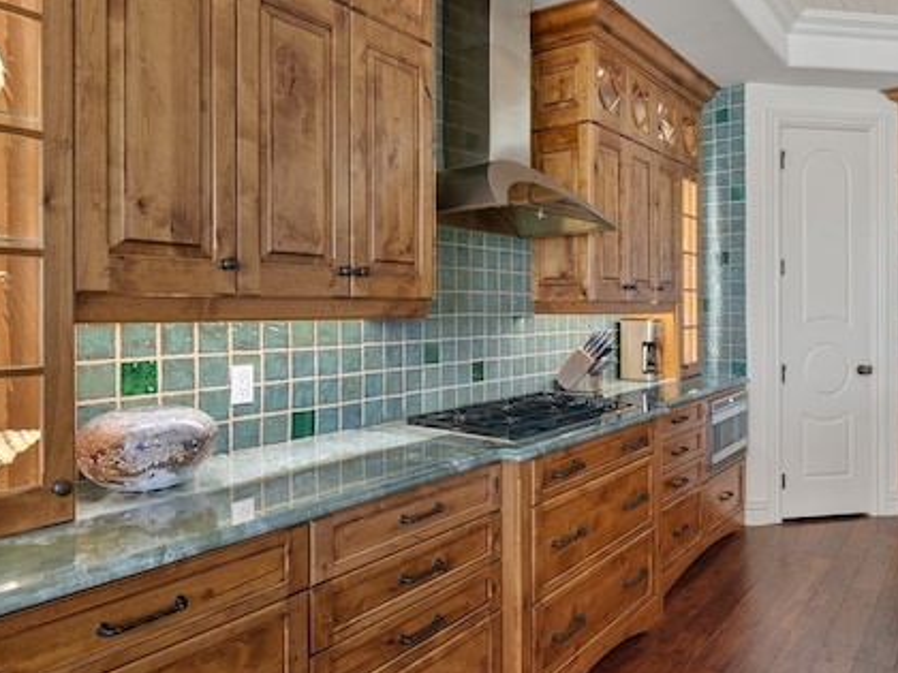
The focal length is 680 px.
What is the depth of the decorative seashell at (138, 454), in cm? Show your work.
Endpoints: (75, 448), (215, 444)
Real size ≈ 30.9 cm
Size in the image = √((215 − 75)² + (448 − 444)²) = 140 px
Distance from the camera = focal length × real size / size in the image = 680 × 30.9 / 140 = 150.1 cm
